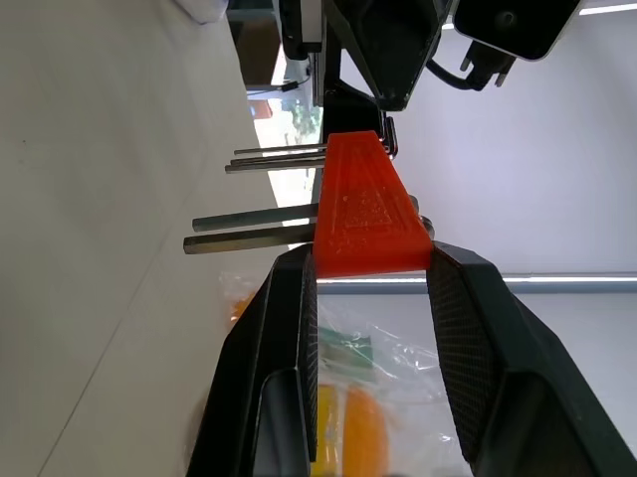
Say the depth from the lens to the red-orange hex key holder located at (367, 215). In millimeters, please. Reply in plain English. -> The distance from the camera to the red-orange hex key holder located at (367, 215) is 108 millimeters.
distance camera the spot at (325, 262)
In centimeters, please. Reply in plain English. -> The camera is separated from the spot at (325, 262) by 9.7 centimeters.
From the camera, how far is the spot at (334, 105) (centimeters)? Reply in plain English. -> In this image, the depth of the spot at (334, 105) is roughly 19.9 centimeters.
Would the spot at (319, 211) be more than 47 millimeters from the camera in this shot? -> yes
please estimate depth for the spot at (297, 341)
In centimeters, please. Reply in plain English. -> Measured from the camera, the spot at (297, 341) is 6.4 centimeters away.
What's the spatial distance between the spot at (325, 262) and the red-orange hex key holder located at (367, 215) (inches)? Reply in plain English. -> The actual distance between the spot at (325, 262) and the red-orange hex key holder located at (367, 215) is close to 0.8 inches.
